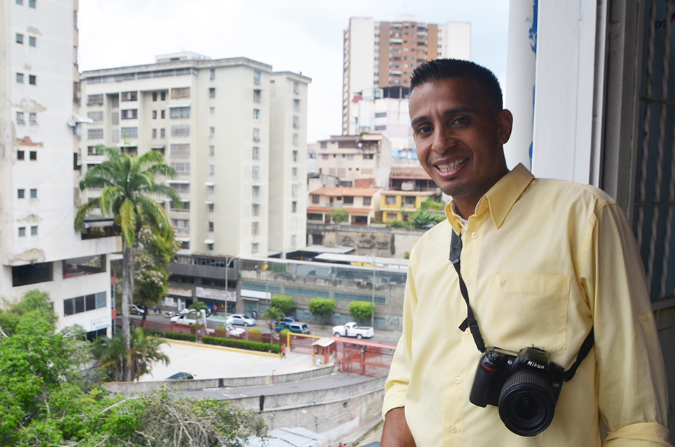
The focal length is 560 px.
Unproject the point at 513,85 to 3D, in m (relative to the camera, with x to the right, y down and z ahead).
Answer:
(0.40, -0.32, 1.31)

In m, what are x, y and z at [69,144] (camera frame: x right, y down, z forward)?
(-5.21, -1.53, 10.62)

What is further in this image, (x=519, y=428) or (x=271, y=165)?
(x=271, y=165)

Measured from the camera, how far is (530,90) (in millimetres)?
1295

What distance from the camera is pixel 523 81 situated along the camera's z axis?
129 centimetres

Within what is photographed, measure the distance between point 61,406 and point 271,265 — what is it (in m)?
11.3

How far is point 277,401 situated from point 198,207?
10.2 m

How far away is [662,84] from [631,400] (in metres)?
0.79

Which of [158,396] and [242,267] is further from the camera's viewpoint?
[242,267]

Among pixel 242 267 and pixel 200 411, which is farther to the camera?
pixel 242 267

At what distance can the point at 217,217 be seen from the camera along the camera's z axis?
717 inches

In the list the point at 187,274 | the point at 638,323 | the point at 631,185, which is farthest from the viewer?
the point at 187,274

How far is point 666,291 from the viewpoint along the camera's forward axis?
1230mm

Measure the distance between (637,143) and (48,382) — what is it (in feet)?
18.5

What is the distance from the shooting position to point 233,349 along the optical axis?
44.9 ft

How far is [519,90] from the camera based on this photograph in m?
1.30

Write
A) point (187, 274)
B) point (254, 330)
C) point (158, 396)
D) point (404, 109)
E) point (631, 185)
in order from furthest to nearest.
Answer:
point (404, 109) → point (187, 274) → point (254, 330) → point (158, 396) → point (631, 185)

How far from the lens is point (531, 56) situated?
1281 millimetres

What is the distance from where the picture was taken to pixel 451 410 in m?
0.71

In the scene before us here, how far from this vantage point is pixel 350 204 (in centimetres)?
2222

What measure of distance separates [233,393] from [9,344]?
482 centimetres

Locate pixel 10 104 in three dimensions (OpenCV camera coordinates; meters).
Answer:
(-5.45, -1.98, 9.07)

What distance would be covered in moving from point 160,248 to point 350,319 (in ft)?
17.2
